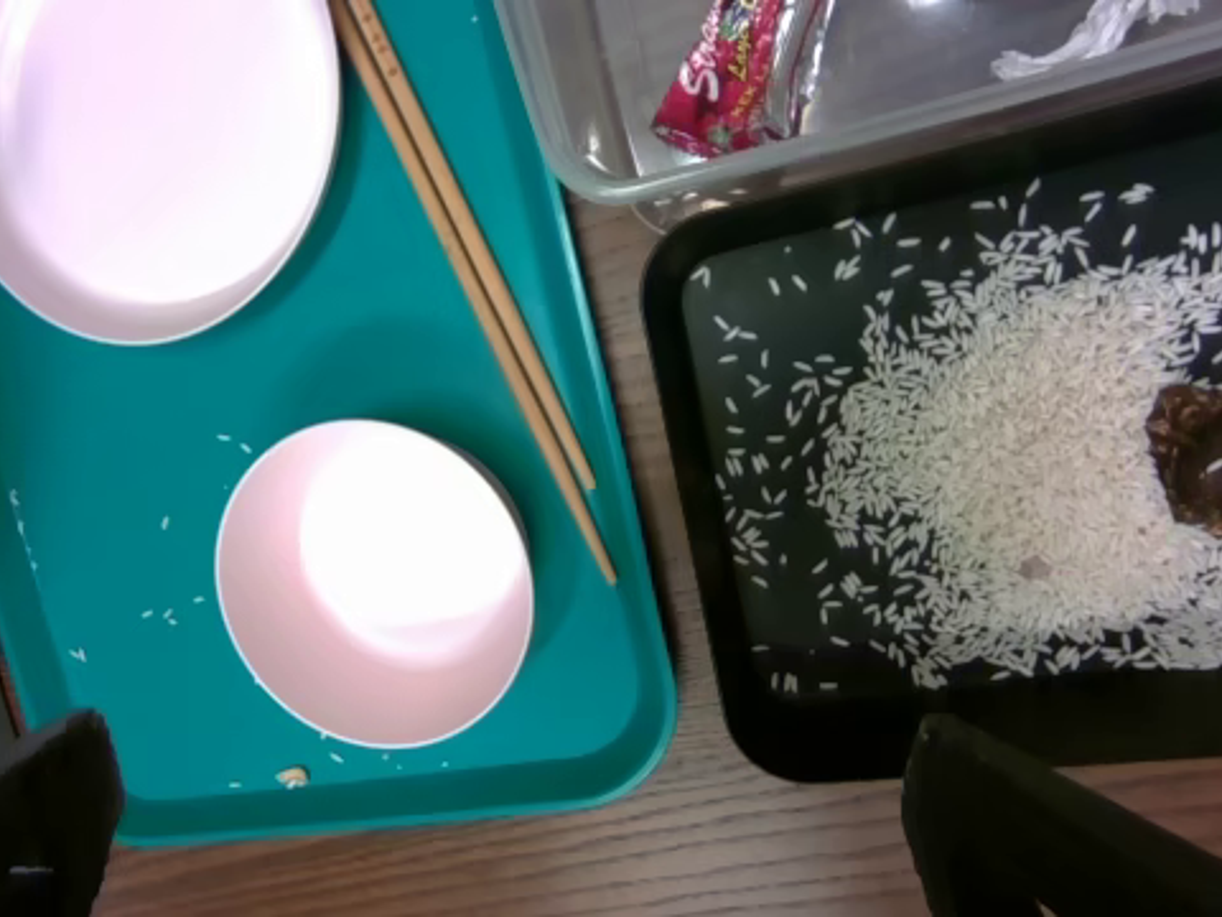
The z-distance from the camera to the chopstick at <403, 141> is 0.303m.
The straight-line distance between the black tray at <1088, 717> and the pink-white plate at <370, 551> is 0.260m.
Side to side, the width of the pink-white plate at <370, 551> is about 0.125m.
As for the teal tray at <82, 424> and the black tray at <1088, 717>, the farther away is the teal tray.
